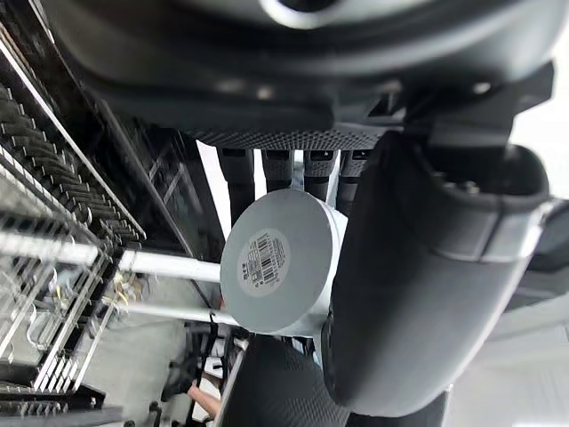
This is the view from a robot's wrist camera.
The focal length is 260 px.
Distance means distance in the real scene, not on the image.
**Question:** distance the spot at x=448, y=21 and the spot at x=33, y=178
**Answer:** roughly 61.2 cm

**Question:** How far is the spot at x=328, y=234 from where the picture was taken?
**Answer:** roughly 10.0 cm

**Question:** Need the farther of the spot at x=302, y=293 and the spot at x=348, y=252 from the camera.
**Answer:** the spot at x=302, y=293

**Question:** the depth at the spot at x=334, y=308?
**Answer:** roughly 7.0 cm

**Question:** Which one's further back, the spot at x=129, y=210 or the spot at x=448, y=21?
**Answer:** the spot at x=129, y=210

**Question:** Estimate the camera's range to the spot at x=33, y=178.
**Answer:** roughly 43.9 cm

